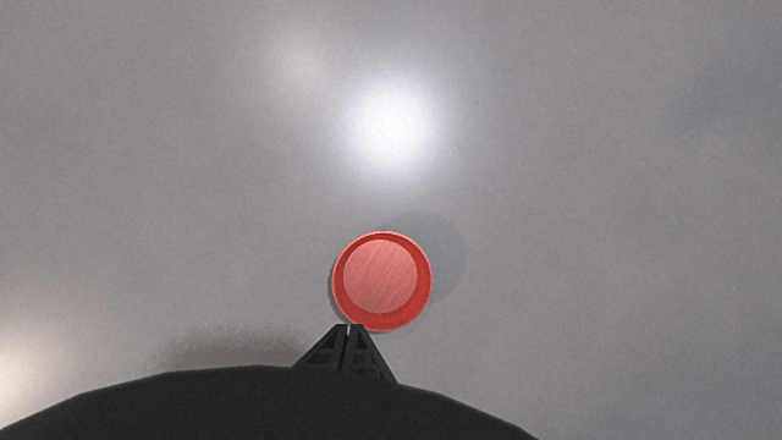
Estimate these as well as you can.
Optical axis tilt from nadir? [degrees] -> 6
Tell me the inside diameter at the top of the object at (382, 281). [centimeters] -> 5.8
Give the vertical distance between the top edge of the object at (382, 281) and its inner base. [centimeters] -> 1.8
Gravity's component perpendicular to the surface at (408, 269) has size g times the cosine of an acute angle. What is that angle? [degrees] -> 1
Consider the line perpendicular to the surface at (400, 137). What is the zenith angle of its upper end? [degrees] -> 0
